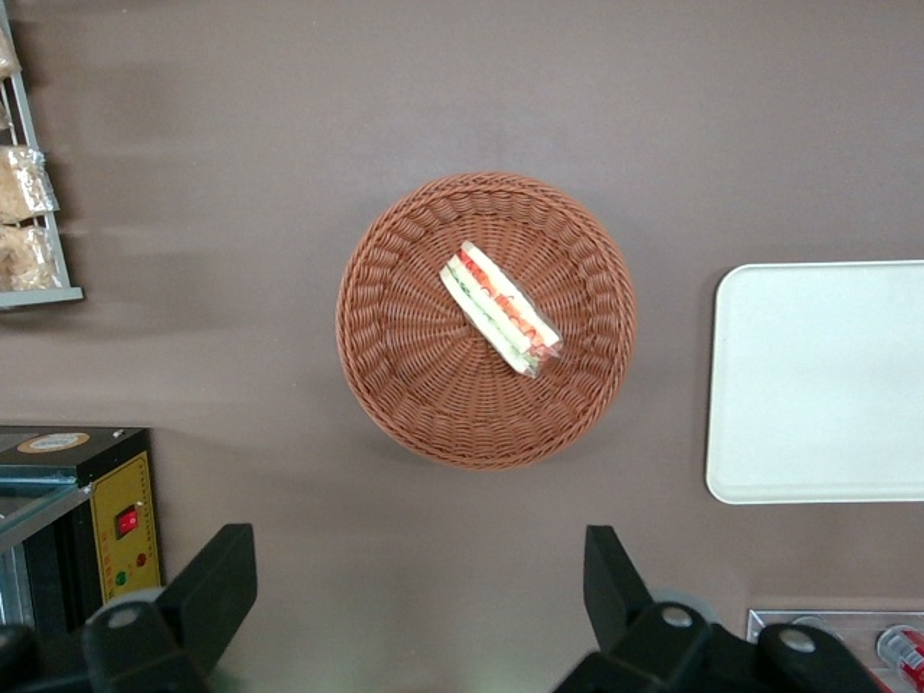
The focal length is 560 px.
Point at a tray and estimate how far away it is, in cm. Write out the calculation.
Position in the image: (816, 384)
Edge pixels: (814, 263), (814, 503)
Span in pixels = 503 − 263 = 240 px
Physical span ≈ 26.8 cm
Distance = focal length × physical span ÷ span in pixels = 560 × 26.8 ÷ 240 = 62.5 cm
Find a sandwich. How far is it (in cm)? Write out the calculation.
Position in the image: (500, 311)
Edge pixels: (476, 328), (520, 290)
Span in pixels = √((520 − 476)² + (328 − 290)²) = 58 px
Physical span ≈ 5.2 cm
Distance = focal length × physical span ÷ span in pixels = 560 × 5.2 ÷ 58 = 50.2 cm
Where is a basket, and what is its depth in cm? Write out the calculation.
Position in the image: (390, 376)
Edge pixels: (337, 321), (635, 321)
Span in pixels = 635 − 337 = 298 px
Physical span ≈ 29.0 cm
Distance = focal length × physical span ÷ span in pixels = 560 × 29.0 ÷ 298 = 54.5 cm
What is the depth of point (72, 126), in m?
0.576
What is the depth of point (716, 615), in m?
0.658
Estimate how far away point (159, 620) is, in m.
0.106
